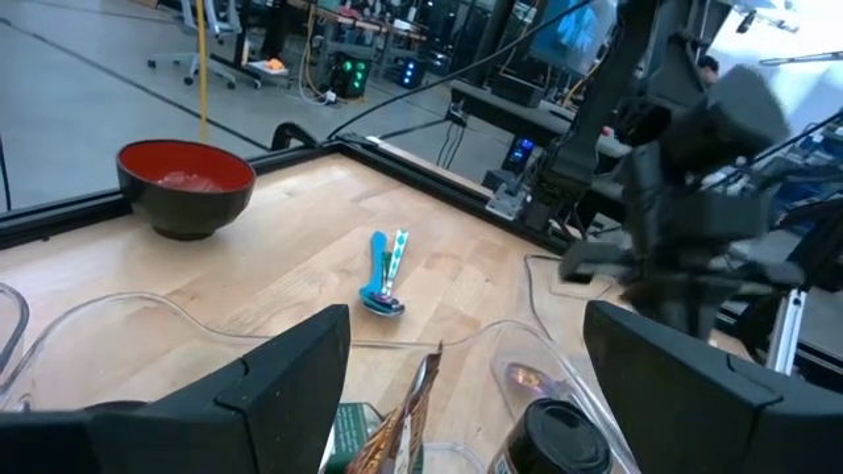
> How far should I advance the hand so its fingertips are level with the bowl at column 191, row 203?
250 mm
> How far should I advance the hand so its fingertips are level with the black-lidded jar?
54 mm
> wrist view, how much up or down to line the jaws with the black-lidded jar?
99 mm down
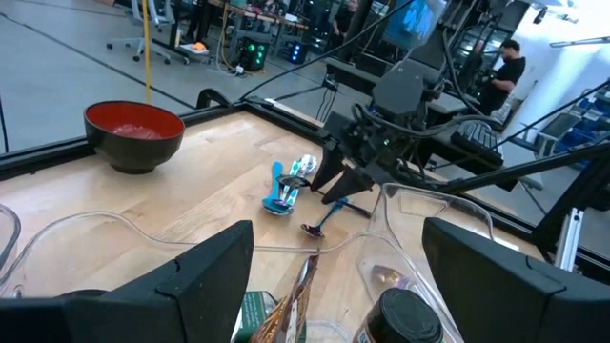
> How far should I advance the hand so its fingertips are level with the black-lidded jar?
55 mm
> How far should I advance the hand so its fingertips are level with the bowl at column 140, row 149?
251 mm
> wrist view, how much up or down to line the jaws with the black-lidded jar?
98 mm down
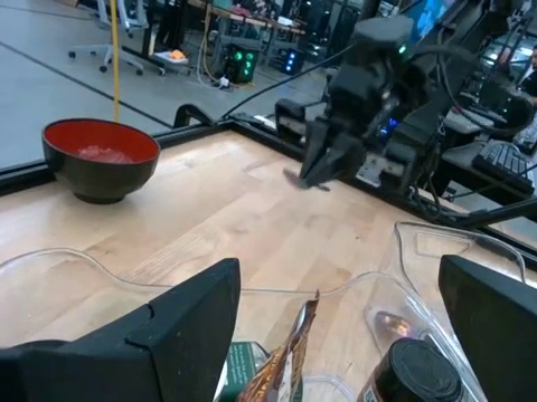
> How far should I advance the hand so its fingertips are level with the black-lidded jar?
54 mm
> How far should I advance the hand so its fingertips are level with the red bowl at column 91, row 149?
316 mm
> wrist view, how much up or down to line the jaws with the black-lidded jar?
98 mm down
